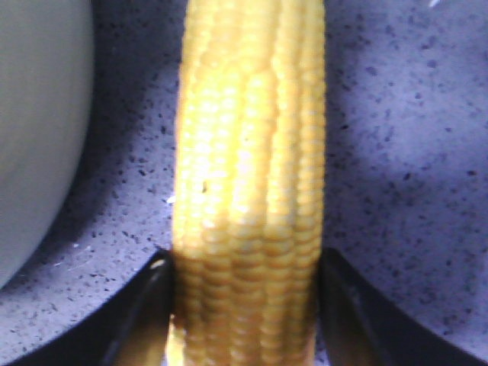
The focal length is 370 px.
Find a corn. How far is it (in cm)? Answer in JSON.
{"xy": [252, 121], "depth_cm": 9.2}
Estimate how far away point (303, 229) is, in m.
0.10
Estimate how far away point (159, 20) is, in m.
0.14
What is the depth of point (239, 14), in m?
0.09
